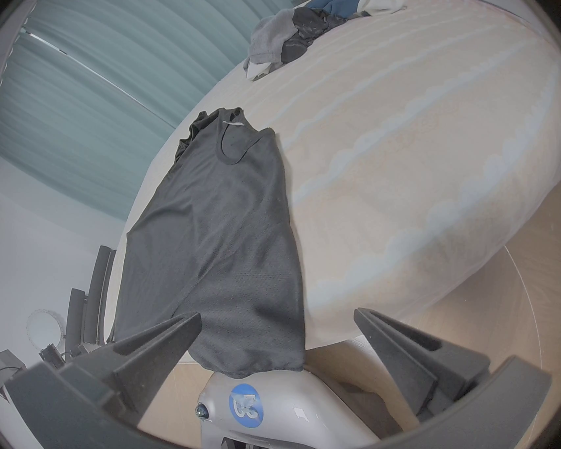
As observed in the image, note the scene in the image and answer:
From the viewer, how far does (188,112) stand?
48.95 inches

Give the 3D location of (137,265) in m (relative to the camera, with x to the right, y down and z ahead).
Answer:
(-0.343, 0.098, 0.324)

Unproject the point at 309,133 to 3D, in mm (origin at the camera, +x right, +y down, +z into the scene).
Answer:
(30, -92, 160)

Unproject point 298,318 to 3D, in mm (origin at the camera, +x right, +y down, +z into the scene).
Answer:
(12, 64, 106)

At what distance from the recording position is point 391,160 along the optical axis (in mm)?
102

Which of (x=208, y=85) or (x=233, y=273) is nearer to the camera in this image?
(x=233, y=273)

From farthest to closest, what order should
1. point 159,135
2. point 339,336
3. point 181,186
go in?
1. point 159,135
2. point 181,186
3. point 339,336

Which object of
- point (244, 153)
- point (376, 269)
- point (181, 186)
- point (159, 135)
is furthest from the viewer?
point (159, 135)

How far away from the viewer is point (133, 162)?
140.3 cm

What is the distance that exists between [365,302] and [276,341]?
0.07 m

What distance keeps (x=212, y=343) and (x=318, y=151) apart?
19.8cm

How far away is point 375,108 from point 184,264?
0.855 ft

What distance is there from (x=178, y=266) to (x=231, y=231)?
0.10m

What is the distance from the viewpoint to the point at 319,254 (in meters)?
0.11

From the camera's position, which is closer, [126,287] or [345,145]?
[345,145]

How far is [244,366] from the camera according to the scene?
0.423 feet

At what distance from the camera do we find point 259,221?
0.462 feet

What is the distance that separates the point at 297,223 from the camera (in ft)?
0.42

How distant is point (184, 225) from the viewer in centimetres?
22.6

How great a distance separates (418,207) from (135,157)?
85.37 inches

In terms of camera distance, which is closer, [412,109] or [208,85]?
[412,109]

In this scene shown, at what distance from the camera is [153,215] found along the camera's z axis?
0.37 metres

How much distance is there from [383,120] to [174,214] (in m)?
0.32
